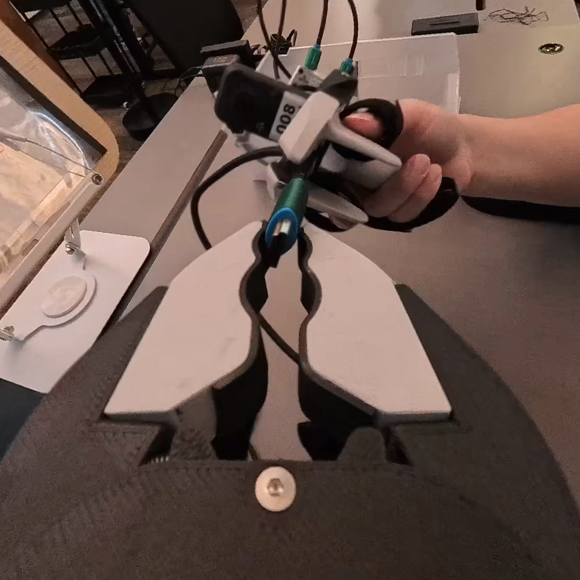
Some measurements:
The camera depth at the point at x=338, y=113 is 18 cm.
The point at x=409, y=264 has a depth from the camera of 39 cm.
From the camera's viewpoint, the farther of the point at x=409, y=18 and the point at x=94, y=258 is the point at x=409, y=18.
The point at x=105, y=116 lies at roughly 221 cm from the camera.
